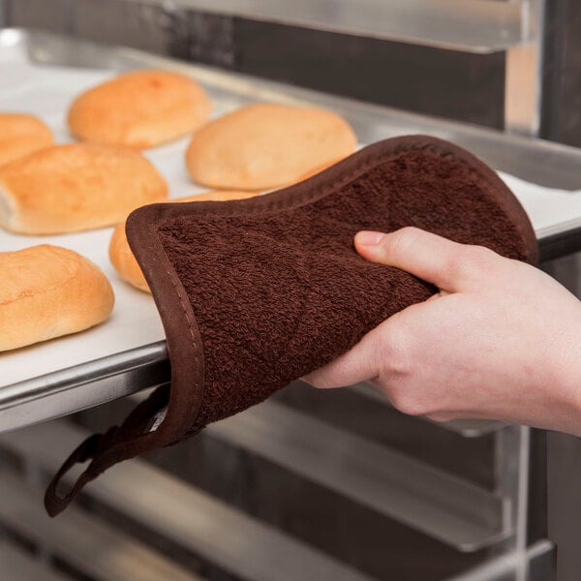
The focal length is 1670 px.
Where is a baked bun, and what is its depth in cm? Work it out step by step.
Location: (267, 146)
Opposite edges: (186, 160), (352, 131)
Size in pixels = √((352 - 186)² + (160 - 131)²) = 169 px
Actual size ≈ 9.7 cm
Depth = focal length × actual size / size in pixels = 1670 × 9.7 / 169 = 95.9 cm
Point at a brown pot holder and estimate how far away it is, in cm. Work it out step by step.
Location: (290, 283)
Opposite edges: (45, 496), (475, 159)
Size in pixels = √((475 - 45)² + (496 - 159)²) = 546 px
Actual size ≈ 24.8 cm
Depth = focal length × actual size / size in pixels = 1670 × 24.8 / 546 = 75.9 cm
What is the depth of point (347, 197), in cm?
82.1
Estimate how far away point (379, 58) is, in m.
1.130
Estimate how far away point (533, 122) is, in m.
0.976
